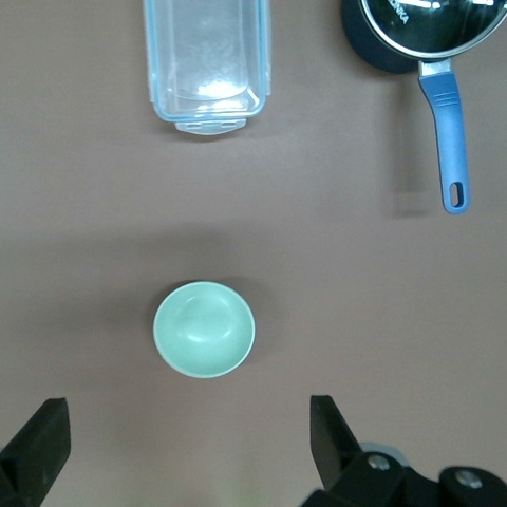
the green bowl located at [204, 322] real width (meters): 0.137
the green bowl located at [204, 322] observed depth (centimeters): 58.9
